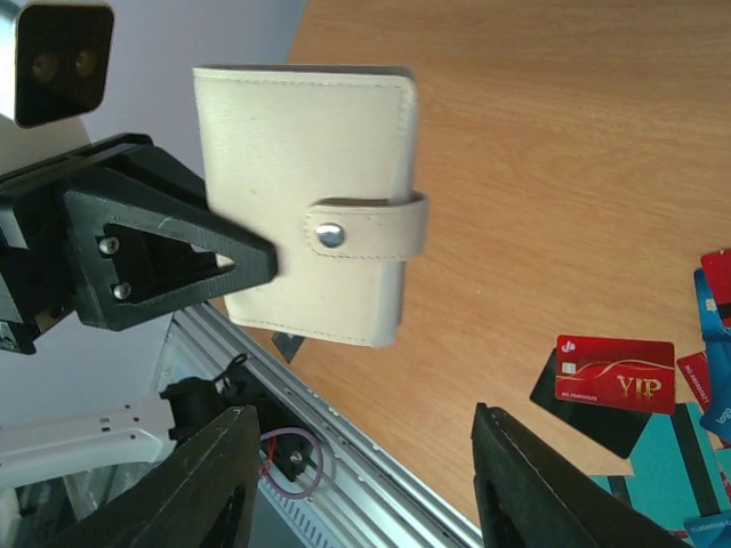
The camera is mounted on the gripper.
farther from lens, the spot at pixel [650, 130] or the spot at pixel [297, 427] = The spot at pixel [297, 427].
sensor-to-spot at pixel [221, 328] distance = 0.720m.
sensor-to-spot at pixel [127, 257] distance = 0.180m.
